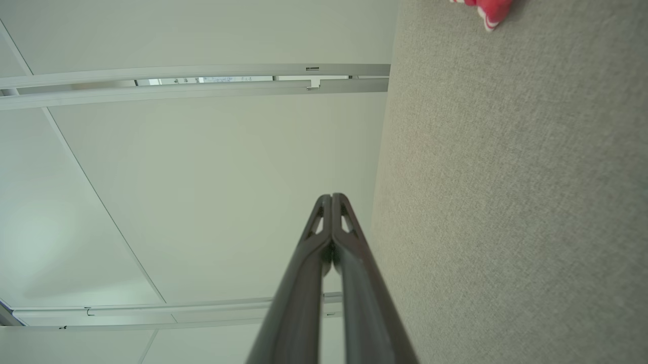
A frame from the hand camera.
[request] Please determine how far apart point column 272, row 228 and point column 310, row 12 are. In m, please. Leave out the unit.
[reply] 0.736
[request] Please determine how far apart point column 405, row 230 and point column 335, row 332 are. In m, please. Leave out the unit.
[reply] 0.947
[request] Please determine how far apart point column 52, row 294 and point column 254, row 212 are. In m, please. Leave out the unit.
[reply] 1.112
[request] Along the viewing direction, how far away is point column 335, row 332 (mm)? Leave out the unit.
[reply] 1073
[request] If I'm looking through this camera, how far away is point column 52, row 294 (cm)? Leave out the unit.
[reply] 110.7
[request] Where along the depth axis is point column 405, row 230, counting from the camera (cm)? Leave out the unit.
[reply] 33.5
